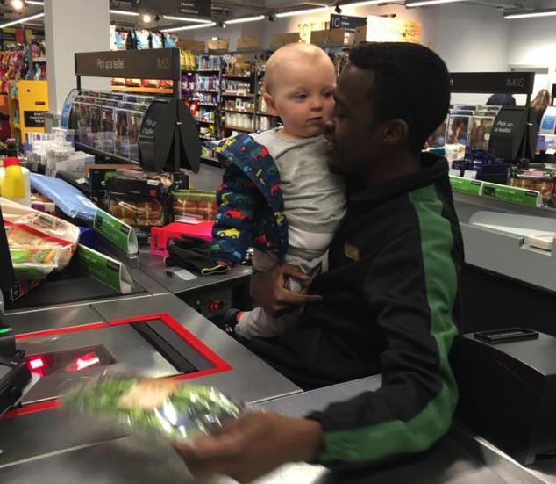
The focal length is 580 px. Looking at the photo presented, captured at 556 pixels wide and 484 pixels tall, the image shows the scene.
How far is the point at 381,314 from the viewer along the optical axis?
1050mm

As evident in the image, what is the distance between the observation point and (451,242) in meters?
1.10

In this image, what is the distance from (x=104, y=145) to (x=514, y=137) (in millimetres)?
2848

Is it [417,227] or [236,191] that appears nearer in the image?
[417,227]

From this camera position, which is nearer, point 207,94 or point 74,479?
point 74,479

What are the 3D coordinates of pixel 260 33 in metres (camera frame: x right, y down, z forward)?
(-0.48, -5.82, 16.25)

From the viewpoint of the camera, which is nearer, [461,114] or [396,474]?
[396,474]

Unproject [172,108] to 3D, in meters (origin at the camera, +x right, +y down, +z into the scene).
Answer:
(-0.50, -0.63, 2.75)

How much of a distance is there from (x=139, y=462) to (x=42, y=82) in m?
7.76

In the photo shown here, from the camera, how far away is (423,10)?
12.4 meters

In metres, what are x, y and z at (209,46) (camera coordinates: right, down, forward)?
(-1.74, -4.92, 14.66)

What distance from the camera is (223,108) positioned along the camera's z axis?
40.9 feet

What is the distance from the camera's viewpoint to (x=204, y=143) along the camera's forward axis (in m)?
1.99

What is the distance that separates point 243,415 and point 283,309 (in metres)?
0.58

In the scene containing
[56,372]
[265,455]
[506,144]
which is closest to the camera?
[265,455]

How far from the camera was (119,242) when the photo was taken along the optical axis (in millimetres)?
2121

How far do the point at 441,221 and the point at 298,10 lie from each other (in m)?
13.1

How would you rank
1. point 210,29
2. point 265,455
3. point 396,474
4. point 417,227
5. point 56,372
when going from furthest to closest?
1. point 210,29
2. point 56,372
3. point 417,227
4. point 396,474
5. point 265,455

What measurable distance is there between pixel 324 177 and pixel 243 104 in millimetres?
10771

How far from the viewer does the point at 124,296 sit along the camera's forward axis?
6.11ft

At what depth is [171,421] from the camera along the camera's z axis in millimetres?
842

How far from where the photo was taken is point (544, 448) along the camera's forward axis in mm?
982

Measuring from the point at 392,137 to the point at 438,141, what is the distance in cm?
419
